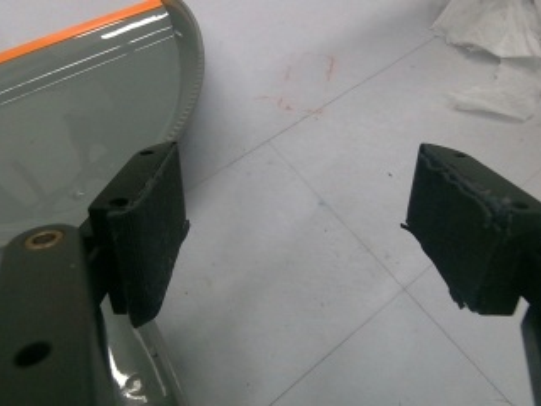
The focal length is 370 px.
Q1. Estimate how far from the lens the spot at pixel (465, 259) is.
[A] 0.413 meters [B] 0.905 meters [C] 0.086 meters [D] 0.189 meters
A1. C

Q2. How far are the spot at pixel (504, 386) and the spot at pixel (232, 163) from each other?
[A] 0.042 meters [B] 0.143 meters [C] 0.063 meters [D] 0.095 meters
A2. B

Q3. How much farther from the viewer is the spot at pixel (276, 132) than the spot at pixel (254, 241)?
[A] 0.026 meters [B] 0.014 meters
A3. A

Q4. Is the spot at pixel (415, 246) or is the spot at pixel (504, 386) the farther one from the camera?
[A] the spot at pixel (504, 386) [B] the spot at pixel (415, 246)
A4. B

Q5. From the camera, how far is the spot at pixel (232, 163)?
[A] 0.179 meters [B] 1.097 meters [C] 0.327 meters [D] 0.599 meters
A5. A

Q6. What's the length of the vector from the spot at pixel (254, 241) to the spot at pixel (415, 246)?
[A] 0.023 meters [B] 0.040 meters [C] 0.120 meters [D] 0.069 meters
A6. D

